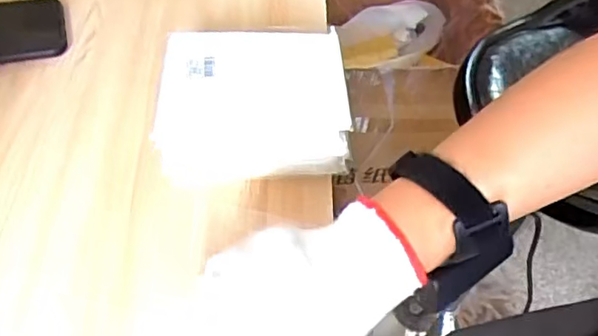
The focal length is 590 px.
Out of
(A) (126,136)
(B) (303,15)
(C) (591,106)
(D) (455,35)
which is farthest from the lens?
(D) (455,35)

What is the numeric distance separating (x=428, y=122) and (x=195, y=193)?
0.831m

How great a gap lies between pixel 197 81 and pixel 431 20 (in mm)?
1091

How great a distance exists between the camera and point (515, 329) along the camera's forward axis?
57.5 centimetres

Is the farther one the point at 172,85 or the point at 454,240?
the point at 172,85

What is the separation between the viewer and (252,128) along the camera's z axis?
1.496 ft

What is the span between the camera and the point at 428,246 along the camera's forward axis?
0.328 meters

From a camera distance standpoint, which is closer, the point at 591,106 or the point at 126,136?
the point at 591,106

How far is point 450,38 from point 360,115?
317 mm

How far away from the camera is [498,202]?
332 millimetres

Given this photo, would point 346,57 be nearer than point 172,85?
No

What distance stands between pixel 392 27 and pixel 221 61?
1.057 meters

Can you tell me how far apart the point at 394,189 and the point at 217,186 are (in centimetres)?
17.6

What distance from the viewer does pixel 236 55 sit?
0.458m

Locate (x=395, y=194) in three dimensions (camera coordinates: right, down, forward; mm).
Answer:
(56, 15, 343)

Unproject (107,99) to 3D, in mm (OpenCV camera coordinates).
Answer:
(-174, -62, 534)

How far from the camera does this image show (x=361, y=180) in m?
1.342

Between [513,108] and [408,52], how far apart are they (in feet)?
3.311

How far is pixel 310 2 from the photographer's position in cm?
62.5

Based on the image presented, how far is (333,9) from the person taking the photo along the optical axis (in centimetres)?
145.0

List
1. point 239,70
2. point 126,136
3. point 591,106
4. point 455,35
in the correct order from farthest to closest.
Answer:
point 455,35, point 126,136, point 239,70, point 591,106

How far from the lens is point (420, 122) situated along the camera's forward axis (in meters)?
1.208

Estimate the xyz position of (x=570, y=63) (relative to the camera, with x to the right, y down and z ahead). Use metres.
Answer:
(0.161, -0.062, 0.348)
